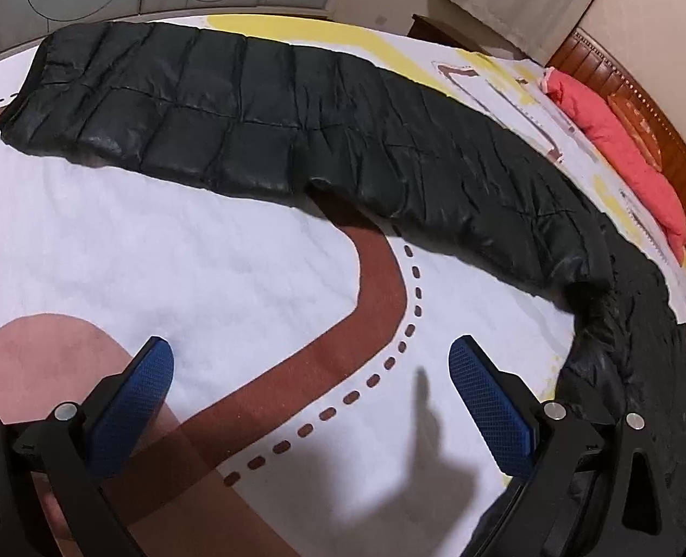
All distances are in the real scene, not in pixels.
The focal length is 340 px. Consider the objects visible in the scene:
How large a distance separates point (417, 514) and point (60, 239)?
179 mm

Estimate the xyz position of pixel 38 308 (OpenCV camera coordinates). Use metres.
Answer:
(-0.109, 0.014, 0.084)

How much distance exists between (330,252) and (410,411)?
76mm

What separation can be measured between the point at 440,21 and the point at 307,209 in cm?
191.1

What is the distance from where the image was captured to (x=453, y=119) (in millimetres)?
247

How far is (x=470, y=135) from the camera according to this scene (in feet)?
0.81

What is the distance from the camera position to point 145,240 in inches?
4.56

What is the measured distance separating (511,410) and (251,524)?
85 mm

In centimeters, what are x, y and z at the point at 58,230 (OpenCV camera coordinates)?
(-11.5, -1.7, 10.0)

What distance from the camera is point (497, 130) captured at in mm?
273

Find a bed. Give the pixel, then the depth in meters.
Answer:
(182, 244), 0.122 meters

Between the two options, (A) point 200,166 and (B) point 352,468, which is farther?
(A) point 200,166

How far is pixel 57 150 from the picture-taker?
110 mm

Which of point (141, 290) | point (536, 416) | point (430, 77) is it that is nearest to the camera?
point (536, 416)

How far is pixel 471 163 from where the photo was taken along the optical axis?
21.1cm

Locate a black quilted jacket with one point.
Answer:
(638, 341)

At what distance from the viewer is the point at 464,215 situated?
0.17 metres

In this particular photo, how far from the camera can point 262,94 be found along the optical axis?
17.1 centimetres

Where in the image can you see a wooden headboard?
[660,135]

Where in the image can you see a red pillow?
[622, 140]

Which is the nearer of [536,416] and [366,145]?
[536,416]
